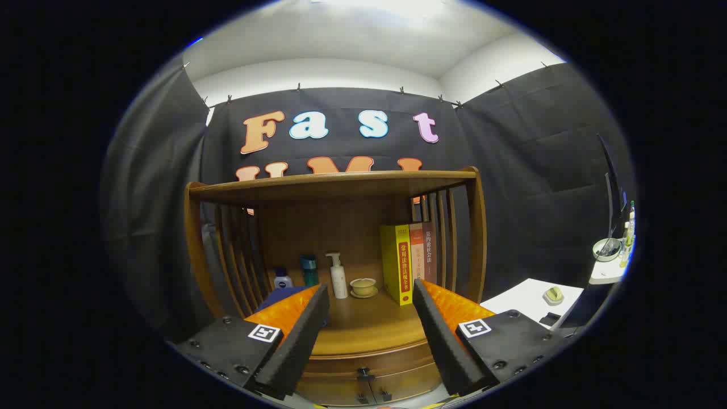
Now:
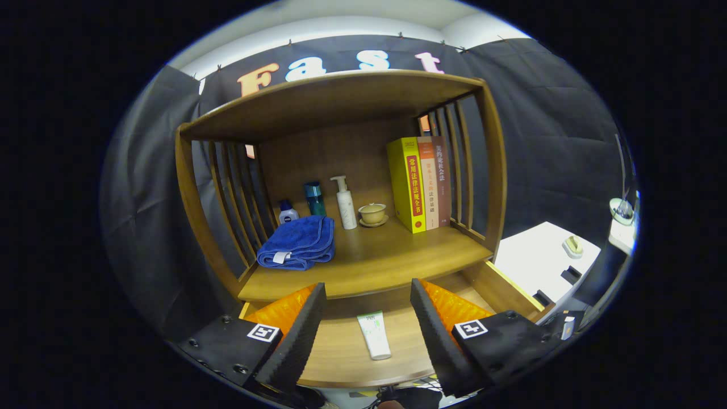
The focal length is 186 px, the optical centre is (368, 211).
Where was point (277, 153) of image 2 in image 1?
[276, 220]
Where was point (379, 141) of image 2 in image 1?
[373, 220]
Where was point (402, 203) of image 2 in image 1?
[392, 281]
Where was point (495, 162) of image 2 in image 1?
[477, 252]
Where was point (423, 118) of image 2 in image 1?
[416, 201]
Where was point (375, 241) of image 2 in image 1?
[365, 311]
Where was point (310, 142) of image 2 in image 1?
[309, 215]
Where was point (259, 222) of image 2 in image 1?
[256, 284]
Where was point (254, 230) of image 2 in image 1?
[251, 291]
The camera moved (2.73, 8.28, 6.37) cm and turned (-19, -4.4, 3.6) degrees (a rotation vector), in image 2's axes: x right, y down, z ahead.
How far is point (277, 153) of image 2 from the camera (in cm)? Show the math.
Match in image 1: (276, 220)
Lens distortion: too large to triangulate
Depth by eye ≈ 57.6 cm
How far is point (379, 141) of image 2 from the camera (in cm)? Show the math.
Match in image 1: (373, 220)
Lens distortion: too large to triangulate
Depth by eye ≈ 61.0 cm
